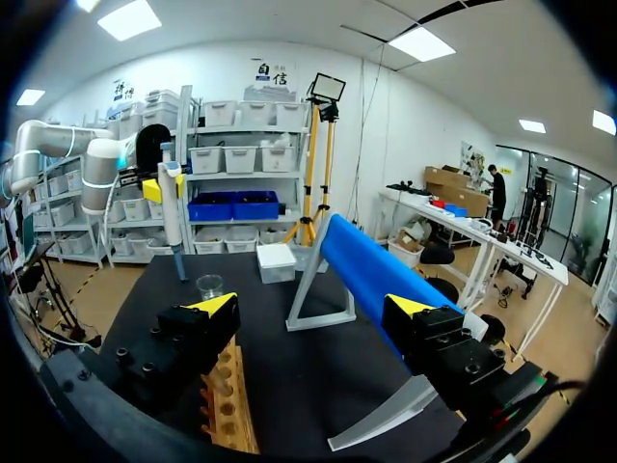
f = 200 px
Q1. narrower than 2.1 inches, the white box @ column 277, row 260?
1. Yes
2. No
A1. 2

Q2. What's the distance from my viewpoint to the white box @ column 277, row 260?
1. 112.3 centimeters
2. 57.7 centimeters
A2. 2

